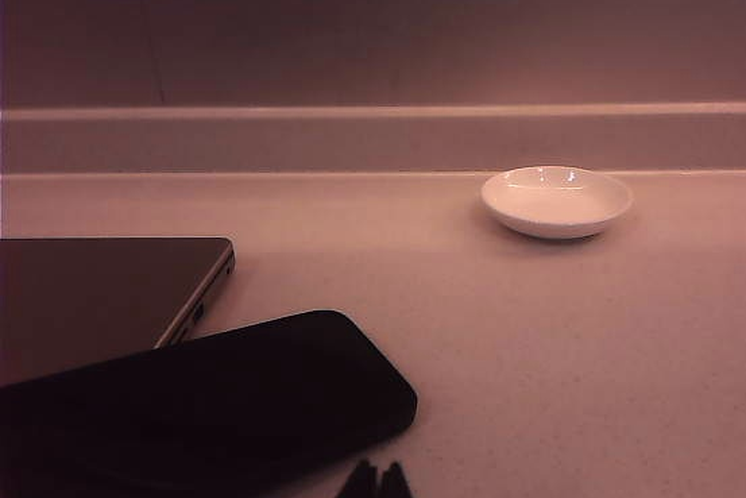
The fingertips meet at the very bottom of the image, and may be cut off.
Q: Robot, is the small white dish at [541, 201] under 60cm from your finger tips?
A: yes
Q: Should the TCP slide left or right to align with the phone at [127, 447]?
A: left
Q: Find the depth of the phone at [127, 447]. Use centimeters. Roughly is fine.
A: 22cm
